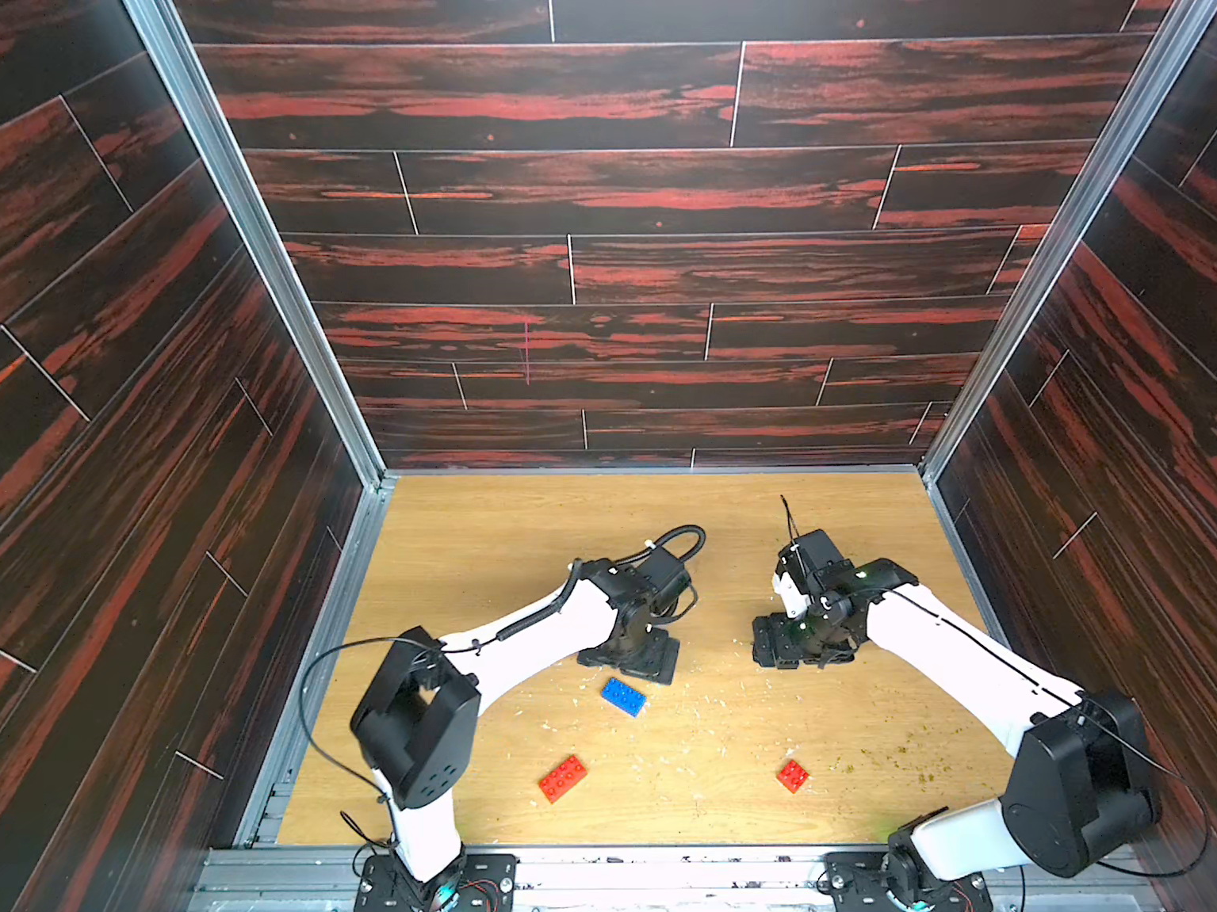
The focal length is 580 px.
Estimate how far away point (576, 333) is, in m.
0.986
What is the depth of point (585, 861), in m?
0.782
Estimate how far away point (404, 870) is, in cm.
63.4
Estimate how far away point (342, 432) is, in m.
1.138
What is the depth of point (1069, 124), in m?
0.768
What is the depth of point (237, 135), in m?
0.785
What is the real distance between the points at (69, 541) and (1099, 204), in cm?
133.7
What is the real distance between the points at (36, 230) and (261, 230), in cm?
33.2
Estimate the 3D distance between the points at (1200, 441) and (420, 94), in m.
1.025
